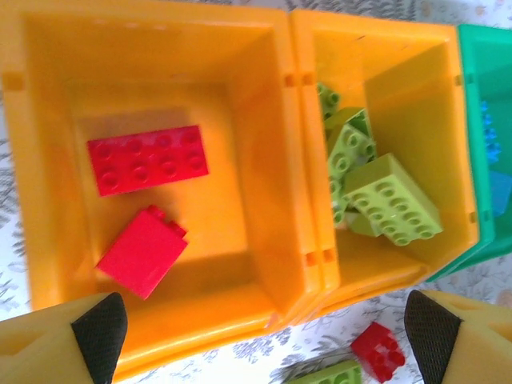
> If the red lego @ (130, 163) were nudged slightly rightward in the image, would it get farther sideways from the lime brick @ (330, 98)?
No.
> Using only one horizontal arrow key, which one, left or right, walks a crosshair from the lime green lego @ (381, 190) onto the red lego @ (130, 163)?
Left.
> Suppose a robot must pull the lime green lego @ (381, 190), not push it, so it lines up with the image centre. Which side of the lime green lego @ (381, 190) should the gripper hold, left or right?
Left.
